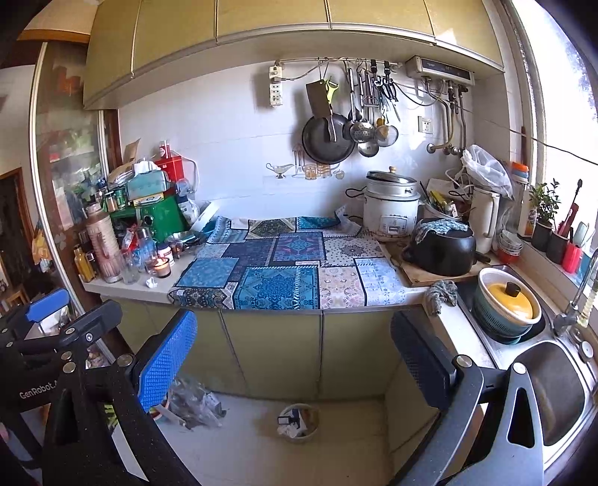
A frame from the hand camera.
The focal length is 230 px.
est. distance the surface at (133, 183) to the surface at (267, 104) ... 70.5 centimeters
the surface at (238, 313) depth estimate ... 69.9 centimeters
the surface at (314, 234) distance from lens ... 102.7 centimeters
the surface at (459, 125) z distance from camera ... 80.0 centimeters
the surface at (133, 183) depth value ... 83.1 centimeters
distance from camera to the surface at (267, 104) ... 89.2 centimeters
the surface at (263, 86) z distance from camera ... 85.1 centimeters
